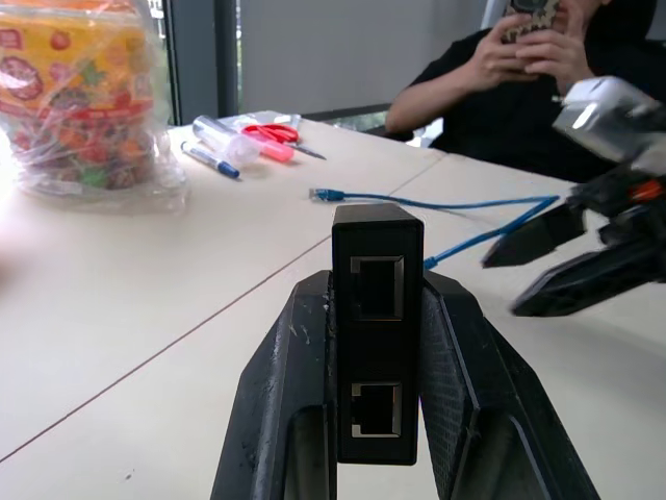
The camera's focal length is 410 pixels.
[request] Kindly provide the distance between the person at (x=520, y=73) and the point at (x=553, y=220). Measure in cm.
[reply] 53.3 centimeters
